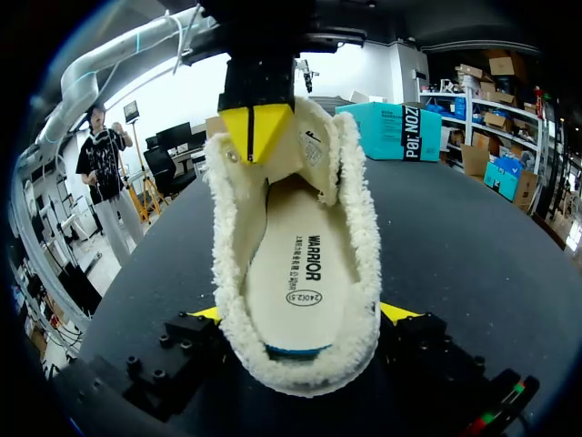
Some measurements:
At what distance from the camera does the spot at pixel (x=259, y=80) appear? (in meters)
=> 0.083m
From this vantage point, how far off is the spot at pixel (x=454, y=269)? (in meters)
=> 0.121m
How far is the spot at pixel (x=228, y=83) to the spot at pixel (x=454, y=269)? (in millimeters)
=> 214mm
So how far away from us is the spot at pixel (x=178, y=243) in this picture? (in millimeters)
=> 192mm
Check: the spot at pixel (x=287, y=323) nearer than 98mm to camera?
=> yes
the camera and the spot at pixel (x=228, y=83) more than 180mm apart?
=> no
